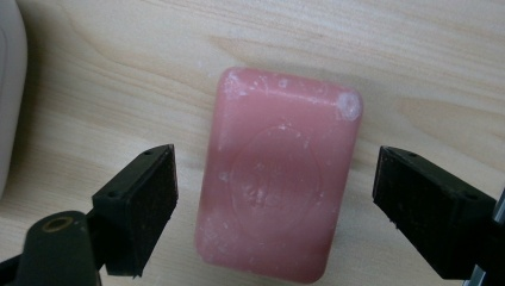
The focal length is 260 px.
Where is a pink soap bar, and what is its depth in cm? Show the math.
Location: (288, 116)
Endpoints: (207, 160), (343, 188)
Size in pixels = √((343 - 207)² + (188 - 160)²) = 139 px
True size ≈ 4.3 cm
Depth = focal length × true size / size in pixels = 260 × 4.3 / 139 = 8.0 cm
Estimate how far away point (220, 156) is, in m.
0.079
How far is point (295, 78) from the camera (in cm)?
7.8
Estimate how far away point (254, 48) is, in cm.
11.4
